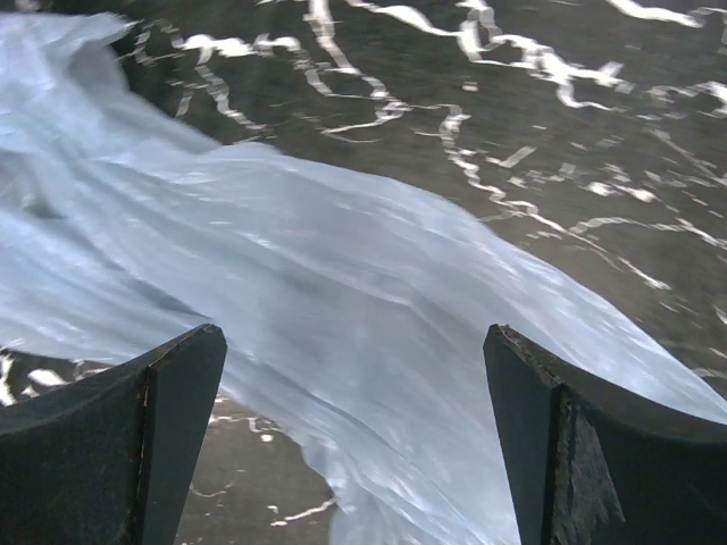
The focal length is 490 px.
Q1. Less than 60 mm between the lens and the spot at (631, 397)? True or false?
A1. false

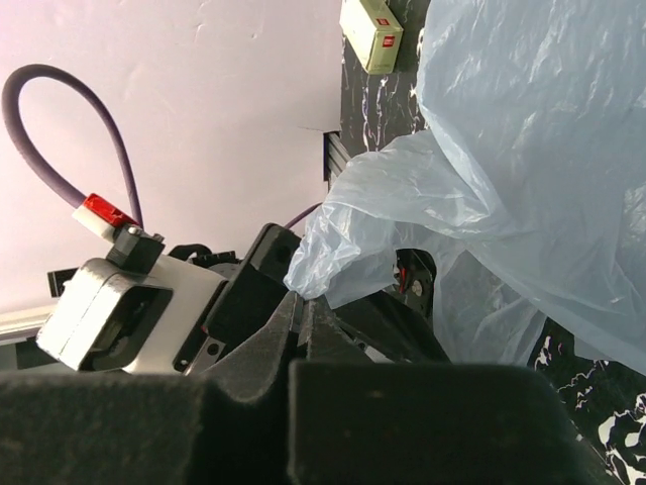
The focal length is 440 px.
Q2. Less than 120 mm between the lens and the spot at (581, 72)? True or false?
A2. false

